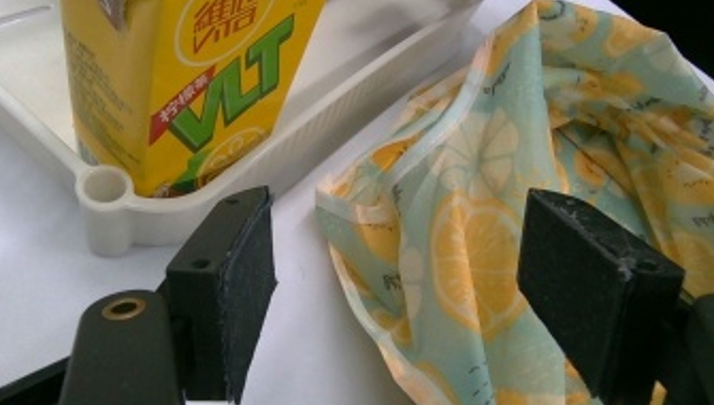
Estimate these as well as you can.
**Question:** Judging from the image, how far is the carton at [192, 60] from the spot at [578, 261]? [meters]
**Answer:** I get 0.105 m.

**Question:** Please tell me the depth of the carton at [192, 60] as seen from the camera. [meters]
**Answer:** Roughly 0.125 m from the viewpoint.

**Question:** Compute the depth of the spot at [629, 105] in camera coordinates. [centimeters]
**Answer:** The spot at [629, 105] sits about 29.0 cm away.

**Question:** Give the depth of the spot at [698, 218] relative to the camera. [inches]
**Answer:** 10.8 in or so.

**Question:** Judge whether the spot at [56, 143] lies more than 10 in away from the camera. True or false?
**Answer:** False

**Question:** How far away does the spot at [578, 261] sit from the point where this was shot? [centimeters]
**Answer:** The spot at [578, 261] sits about 8.1 cm away.

